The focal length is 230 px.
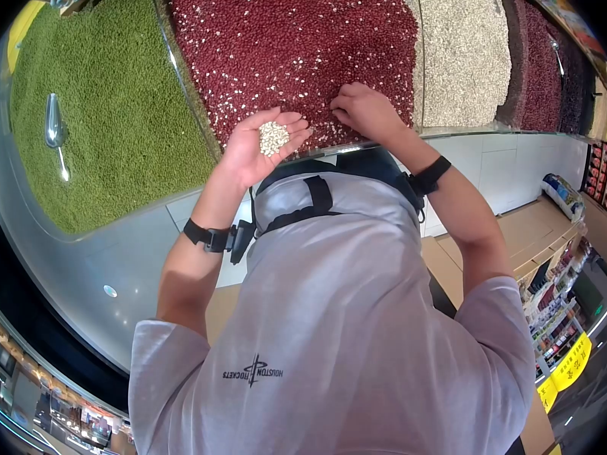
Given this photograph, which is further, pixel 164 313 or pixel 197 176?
pixel 197 176

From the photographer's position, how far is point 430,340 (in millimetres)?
181

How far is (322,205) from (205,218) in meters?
0.180

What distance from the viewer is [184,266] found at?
0.311 meters

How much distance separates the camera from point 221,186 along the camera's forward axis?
0.316 metres

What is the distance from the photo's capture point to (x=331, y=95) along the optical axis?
0.385 meters

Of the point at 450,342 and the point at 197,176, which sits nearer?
the point at 450,342

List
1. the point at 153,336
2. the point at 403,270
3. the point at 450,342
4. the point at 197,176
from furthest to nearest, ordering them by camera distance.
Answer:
the point at 197,176, the point at 403,270, the point at 153,336, the point at 450,342

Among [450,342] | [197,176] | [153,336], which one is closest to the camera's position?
[450,342]

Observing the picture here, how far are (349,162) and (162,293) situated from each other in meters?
0.816

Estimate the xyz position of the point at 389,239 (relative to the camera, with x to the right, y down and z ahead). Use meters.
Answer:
(0.124, 0.016, 0.324)

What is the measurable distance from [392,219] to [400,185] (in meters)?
0.076

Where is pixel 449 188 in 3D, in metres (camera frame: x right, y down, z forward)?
(0.220, -0.061, 0.299)

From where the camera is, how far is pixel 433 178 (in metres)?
0.321

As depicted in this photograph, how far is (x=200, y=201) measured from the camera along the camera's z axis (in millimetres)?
325

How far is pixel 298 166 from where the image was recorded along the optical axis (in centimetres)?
51.8

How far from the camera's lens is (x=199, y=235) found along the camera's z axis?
0.314m

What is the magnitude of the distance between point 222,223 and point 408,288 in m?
0.274

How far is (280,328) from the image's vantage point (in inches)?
8.18

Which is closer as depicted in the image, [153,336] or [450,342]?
[450,342]

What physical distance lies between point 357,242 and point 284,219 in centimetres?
14.9

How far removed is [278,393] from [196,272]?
0.218 m

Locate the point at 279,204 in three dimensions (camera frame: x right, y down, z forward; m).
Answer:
(-0.046, -0.044, 0.438)
